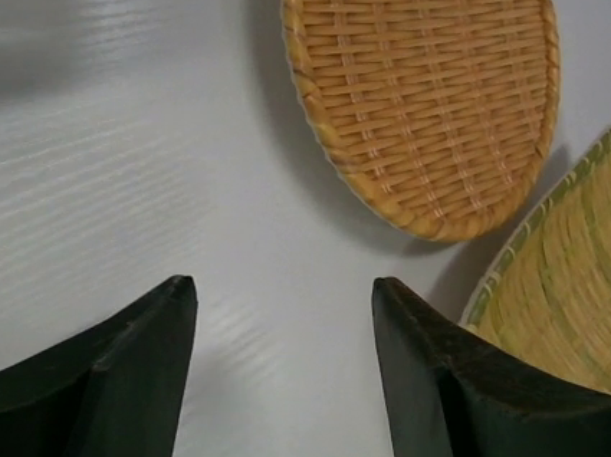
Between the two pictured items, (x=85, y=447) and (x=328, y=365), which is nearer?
(x=85, y=447)

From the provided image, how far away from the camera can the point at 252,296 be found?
0.206m

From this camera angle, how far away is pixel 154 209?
0.183m

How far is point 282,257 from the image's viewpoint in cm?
21.4

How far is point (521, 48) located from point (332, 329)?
17.7cm

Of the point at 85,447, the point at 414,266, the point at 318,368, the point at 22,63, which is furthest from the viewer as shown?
the point at 414,266

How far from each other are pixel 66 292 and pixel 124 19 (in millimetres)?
87

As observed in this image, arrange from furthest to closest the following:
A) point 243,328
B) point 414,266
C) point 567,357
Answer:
point 567,357, point 414,266, point 243,328

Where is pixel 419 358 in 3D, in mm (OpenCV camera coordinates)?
(19, 22, 93)

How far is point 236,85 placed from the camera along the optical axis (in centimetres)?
20.2

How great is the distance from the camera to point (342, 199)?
0.233 m

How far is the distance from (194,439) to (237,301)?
49 mm

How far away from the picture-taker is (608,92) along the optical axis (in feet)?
1.242

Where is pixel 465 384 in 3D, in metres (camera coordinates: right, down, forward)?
(0.022, 0.021, 0.076)

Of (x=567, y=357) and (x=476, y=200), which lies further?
(x=567, y=357)

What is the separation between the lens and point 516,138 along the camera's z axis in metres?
0.283

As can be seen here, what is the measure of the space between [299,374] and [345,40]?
0.430 feet

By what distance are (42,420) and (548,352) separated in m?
0.302

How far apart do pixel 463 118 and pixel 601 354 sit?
0.174m

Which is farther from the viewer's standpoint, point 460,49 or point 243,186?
point 460,49

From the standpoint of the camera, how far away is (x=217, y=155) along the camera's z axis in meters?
0.198

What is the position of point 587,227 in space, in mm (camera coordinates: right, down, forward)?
(159, 0, 317)

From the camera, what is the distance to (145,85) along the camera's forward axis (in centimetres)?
18.1
